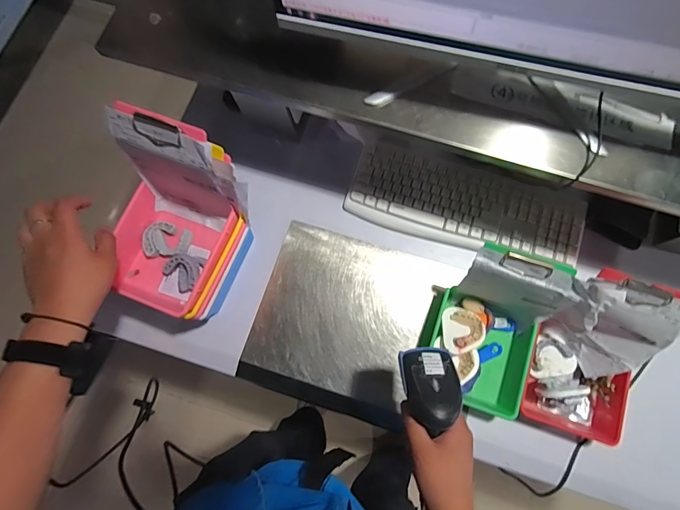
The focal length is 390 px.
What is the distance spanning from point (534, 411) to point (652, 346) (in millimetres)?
204

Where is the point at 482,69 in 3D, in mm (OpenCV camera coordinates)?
(199, -259, 515)

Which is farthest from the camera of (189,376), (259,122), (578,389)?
(189,376)

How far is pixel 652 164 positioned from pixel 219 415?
1475 mm

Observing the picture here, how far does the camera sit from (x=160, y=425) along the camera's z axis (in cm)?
137.3

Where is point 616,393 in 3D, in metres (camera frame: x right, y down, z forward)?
(0.430, 0.214, 0.579)

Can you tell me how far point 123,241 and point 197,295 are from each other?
0.153m

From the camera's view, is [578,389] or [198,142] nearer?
[198,142]

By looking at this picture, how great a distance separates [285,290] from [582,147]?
0.508 m

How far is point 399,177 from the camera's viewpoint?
71.0cm

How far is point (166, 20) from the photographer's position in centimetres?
56.5

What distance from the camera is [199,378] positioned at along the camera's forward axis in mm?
1437

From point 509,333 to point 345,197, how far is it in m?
0.378

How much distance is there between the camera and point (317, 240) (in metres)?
0.716

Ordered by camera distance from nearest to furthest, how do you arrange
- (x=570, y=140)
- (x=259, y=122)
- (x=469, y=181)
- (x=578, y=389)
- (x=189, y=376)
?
(x=570, y=140)
(x=578, y=389)
(x=469, y=181)
(x=259, y=122)
(x=189, y=376)

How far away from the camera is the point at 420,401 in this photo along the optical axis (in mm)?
429

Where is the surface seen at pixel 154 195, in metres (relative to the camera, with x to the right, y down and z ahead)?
(-0.286, -0.094, 0.617)

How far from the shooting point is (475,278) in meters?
0.558

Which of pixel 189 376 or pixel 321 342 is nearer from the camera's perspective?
pixel 321 342

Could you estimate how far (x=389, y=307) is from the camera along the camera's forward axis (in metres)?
0.682

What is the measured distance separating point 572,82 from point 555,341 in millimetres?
403

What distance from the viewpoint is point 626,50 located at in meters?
0.366
